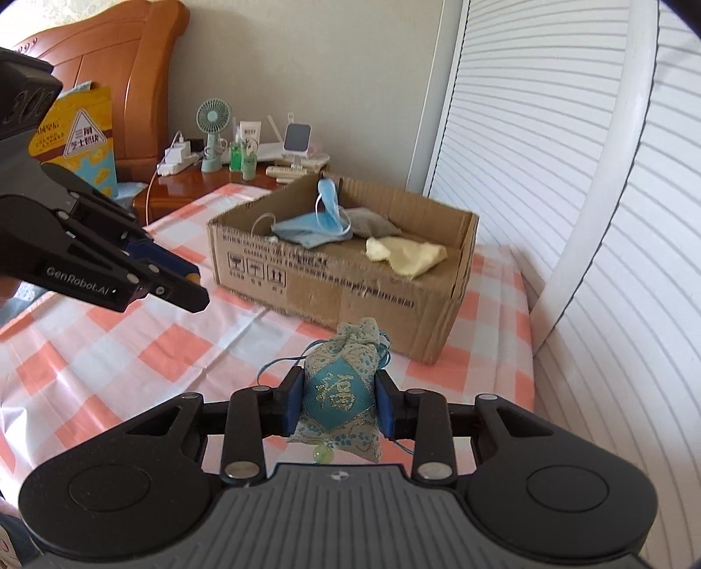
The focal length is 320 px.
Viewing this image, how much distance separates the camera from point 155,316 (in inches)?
12.05

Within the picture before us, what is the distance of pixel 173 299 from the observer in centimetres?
17.7

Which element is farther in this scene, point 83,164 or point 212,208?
point 83,164

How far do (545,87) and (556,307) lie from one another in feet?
1.24

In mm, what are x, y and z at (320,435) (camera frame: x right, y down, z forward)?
(-8, 53, 121)

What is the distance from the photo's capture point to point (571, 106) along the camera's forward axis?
326 mm

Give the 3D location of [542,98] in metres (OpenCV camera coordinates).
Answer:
(0.346, -0.344, 0.397)

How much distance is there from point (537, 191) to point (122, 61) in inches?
44.87

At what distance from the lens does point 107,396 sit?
0.22m

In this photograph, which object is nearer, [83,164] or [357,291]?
[357,291]

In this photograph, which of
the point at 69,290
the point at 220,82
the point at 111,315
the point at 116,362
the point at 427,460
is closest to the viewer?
the point at 427,460

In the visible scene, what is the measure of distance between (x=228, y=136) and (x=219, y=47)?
327 millimetres

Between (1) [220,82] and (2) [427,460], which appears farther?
(1) [220,82]

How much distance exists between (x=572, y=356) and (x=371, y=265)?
10.58 inches

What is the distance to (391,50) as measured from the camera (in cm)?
79.1

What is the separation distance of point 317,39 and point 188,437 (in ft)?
3.59

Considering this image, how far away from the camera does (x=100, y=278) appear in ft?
0.38

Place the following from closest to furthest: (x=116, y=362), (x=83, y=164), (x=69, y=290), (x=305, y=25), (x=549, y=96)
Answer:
1. (x=69, y=290)
2. (x=116, y=362)
3. (x=549, y=96)
4. (x=83, y=164)
5. (x=305, y=25)

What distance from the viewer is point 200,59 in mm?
780

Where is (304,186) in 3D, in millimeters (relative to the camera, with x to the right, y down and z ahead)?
(-52, -168, 462)

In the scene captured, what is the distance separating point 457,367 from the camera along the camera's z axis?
0.29 metres

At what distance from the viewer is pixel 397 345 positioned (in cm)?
29.1

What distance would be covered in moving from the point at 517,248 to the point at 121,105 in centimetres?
109.3
